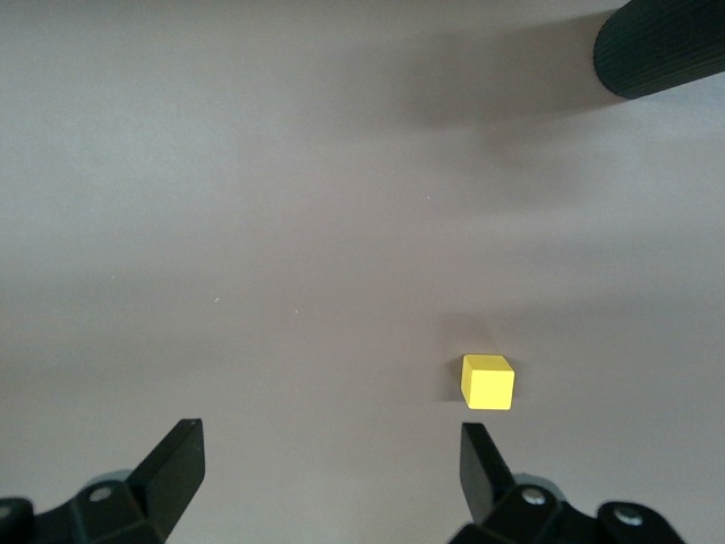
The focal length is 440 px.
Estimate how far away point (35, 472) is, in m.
0.600
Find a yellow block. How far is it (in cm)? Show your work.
Location: (487, 380)
Endpoints: (487, 355), (487, 408)
Span in pixels = 408 − 355 = 53 px
True span ≈ 6.4 cm
Distance = focal length × true span ÷ span in pixels = 440 × 6.4 ÷ 53 = 53.1 cm
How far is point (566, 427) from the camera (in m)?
0.569
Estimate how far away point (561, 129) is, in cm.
49.1
